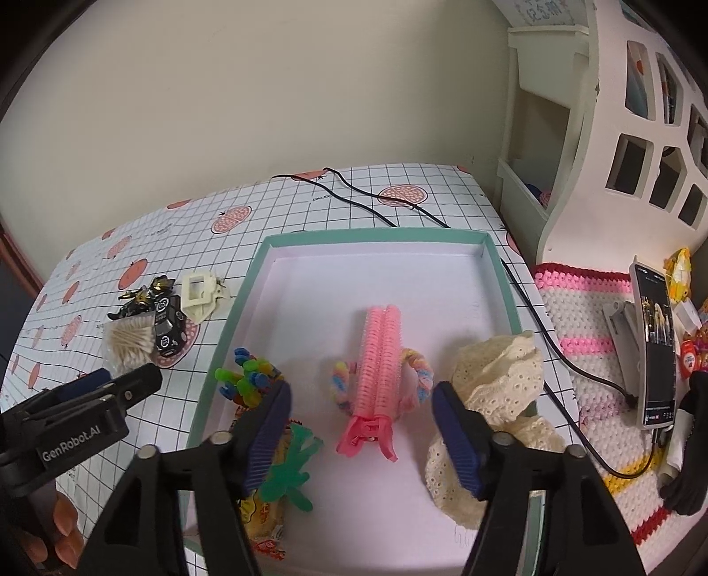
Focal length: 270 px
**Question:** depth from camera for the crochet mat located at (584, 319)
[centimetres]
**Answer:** I'd estimate 21.1 centimetres.

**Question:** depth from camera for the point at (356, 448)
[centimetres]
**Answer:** I'd estimate 14.4 centimetres.

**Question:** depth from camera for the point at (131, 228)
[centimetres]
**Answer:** I'd estimate 43.8 centimetres.

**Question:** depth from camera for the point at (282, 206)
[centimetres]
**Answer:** I'd estimate 36.3 centimetres.

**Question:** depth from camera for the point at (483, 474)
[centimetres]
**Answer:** I'd estimate 6.2 centimetres.

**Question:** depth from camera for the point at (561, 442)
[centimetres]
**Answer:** I'd estimate 9.4 centimetres.

